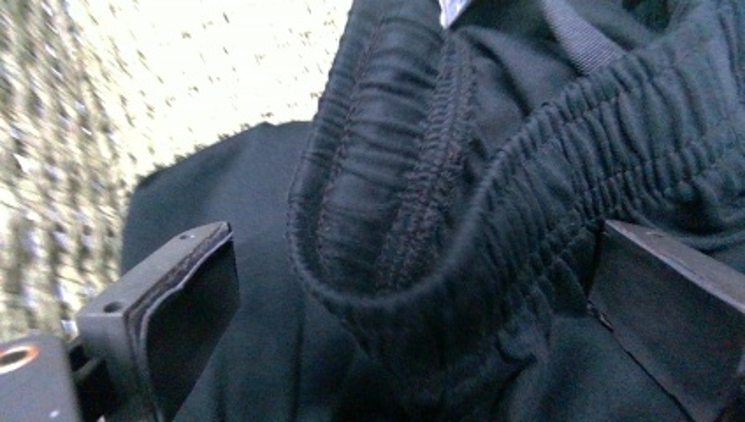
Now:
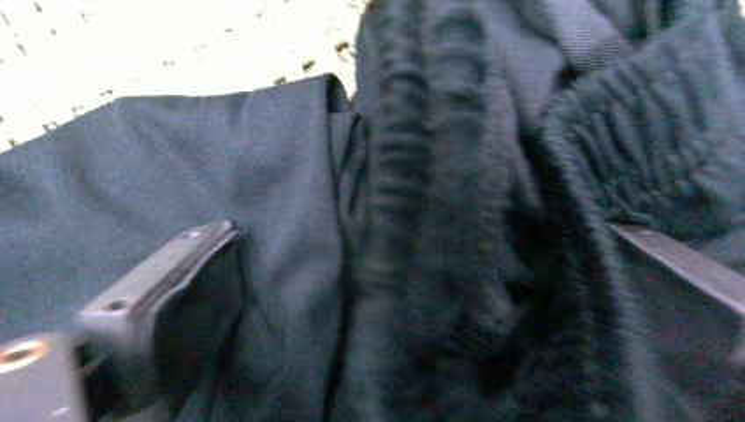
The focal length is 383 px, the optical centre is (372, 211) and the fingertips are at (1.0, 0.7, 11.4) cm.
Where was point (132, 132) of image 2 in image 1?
[257, 152]
